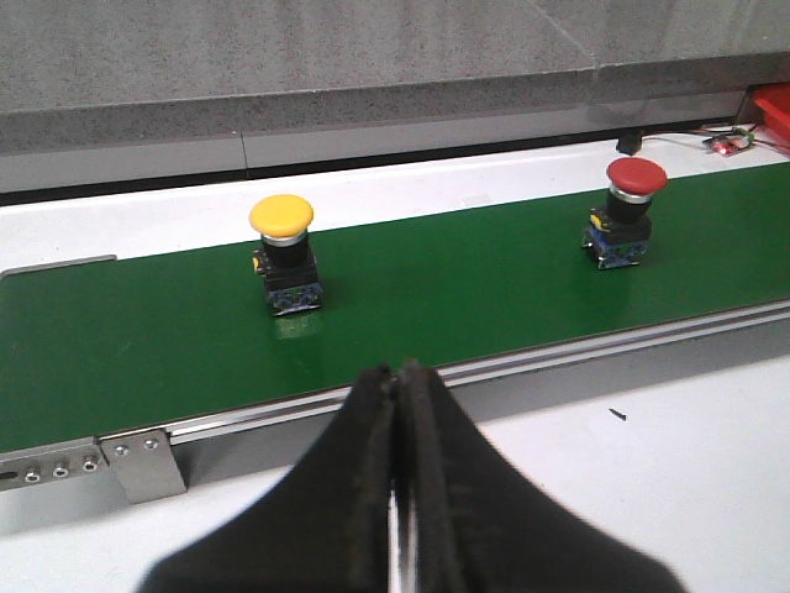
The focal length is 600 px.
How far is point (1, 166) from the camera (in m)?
0.568
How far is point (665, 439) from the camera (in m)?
0.415
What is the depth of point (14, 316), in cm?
39.4
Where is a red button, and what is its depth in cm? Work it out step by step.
Pixel: (637, 176)
Opposite edges: (609, 176), (665, 176)
Size in pixels = 665 − 609 = 56 px
Real size ≈ 3.6 cm
Depth = focal length × real size / size in pixels = 600 × 3.6 / 56 = 38.6 cm
